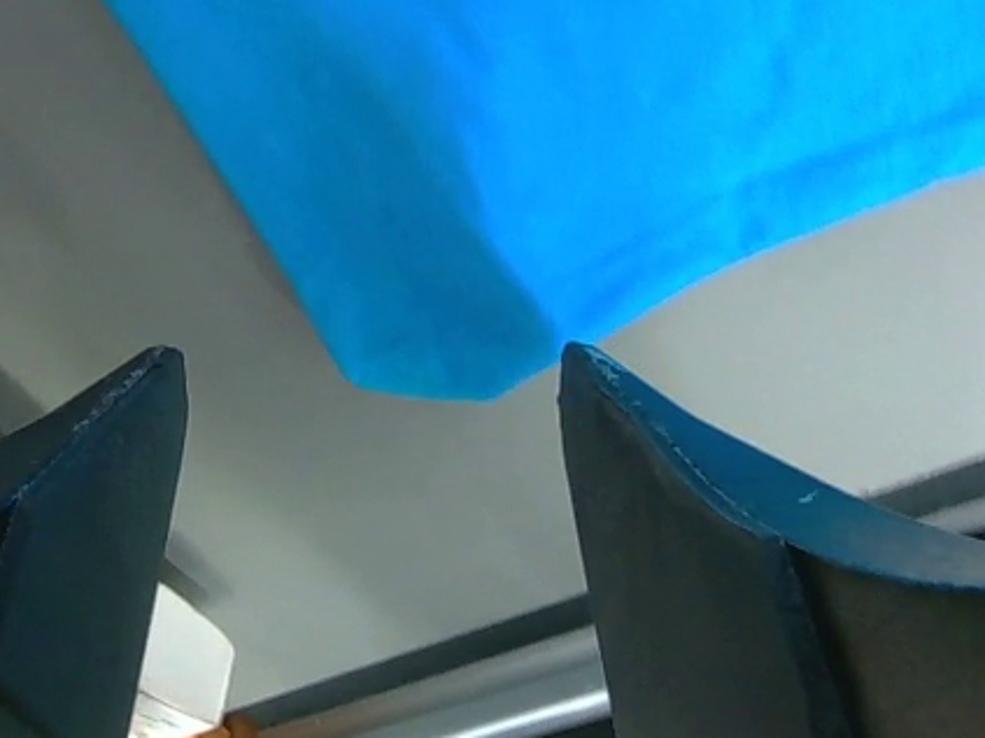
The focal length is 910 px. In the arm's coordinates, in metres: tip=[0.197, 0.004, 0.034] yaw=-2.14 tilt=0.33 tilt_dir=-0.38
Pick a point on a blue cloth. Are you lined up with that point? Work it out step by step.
Blue cloth: at (546, 5)
Spot straight below the gripper: (378, 294)
Error right in the image ≈ 0.026 m
Error up in the image ≈ 0.054 m
Image right, in the arm's axes = (cos(yaw), sin(yaw)) = (cos(-2.14), sin(-2.14)) = (-0.539, -0.842)
Image up, in the arm's axes = (-sin(yaw), cos(yaw)) = (0.842, -0.539)
Move = error right × image right + error up × image up = 0.026 × (-0.539, -0.842) + 0.054 × (0.842, -0.539) = (0.031, -0.051) m
Target = tip + move = (0.197, 0.004) + (0.031, -0.051) = (0.228, -0.047) m
Distance to move = √(0.031² + (-0.051)²) = 0.060 m
Lined up (within 0.02 m)? 0.060 ≥ 0.02, so no
